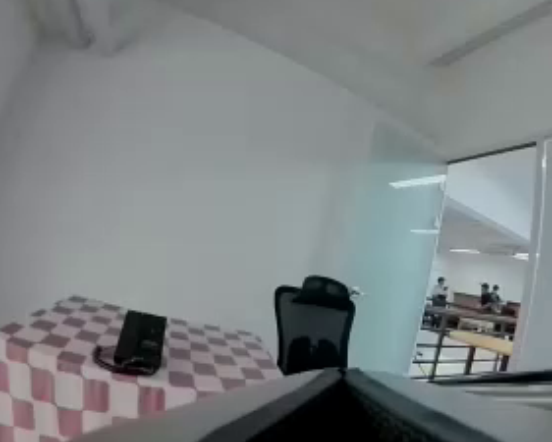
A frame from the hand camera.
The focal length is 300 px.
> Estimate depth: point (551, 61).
The depth is 1.54 m.
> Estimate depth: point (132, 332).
The depth is 0.78 m.
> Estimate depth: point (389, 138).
The depth is 2.31 m.
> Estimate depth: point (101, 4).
The depth is 1.30 m.
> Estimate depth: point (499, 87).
The depth is 1.99 m.
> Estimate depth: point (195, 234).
The depth is 1.84 m.
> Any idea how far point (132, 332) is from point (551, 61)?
3.06 m or so.
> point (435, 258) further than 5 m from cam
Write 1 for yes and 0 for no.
0
